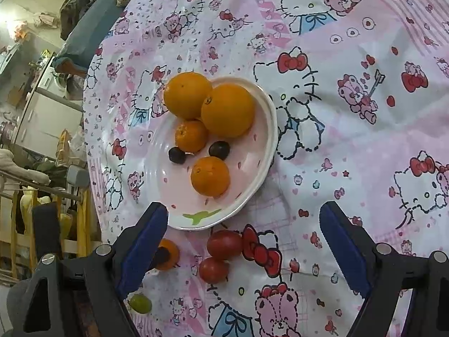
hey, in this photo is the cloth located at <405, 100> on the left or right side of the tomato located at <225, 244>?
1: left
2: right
2
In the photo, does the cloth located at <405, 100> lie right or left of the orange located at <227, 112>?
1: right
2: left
1
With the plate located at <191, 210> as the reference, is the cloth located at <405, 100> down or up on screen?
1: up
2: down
1
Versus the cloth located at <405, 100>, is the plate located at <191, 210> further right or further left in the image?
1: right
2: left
2
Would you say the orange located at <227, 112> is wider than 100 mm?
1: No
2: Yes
1
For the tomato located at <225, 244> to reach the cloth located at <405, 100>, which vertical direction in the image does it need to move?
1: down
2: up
2
